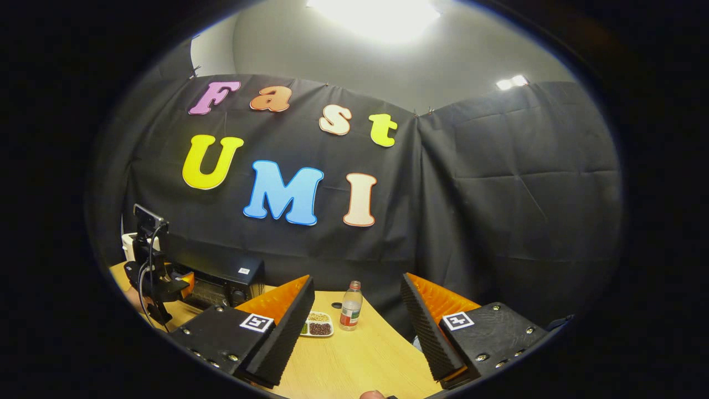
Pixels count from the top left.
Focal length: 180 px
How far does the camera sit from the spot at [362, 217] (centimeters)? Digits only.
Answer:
83.8
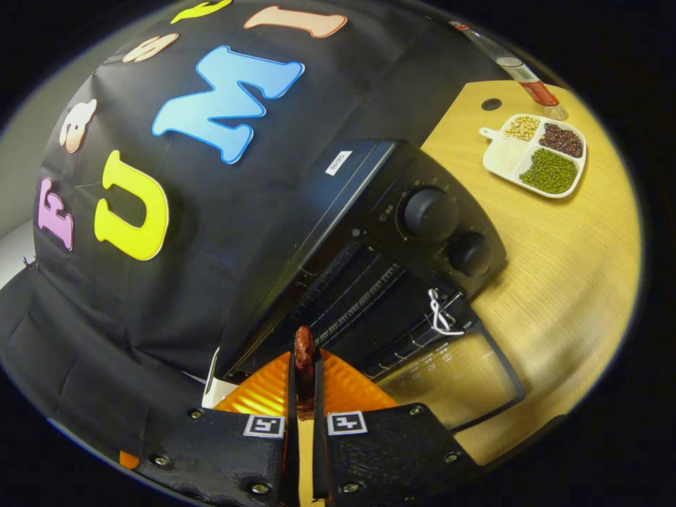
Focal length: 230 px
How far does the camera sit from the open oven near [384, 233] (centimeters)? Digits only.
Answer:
14.5
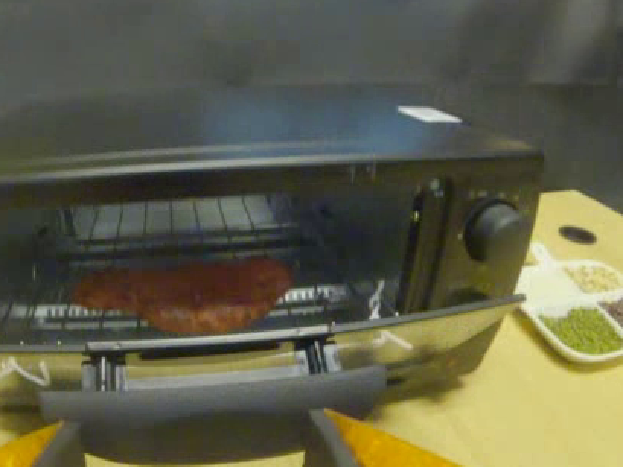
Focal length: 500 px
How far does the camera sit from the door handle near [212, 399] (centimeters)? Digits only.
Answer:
15.4
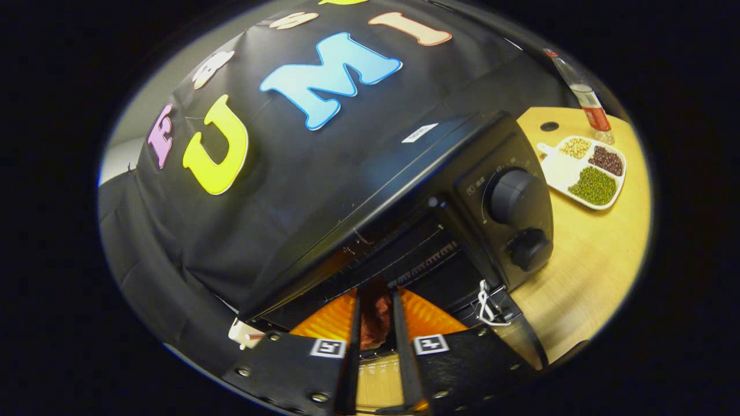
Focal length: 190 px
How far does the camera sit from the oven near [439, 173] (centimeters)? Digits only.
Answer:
7.9
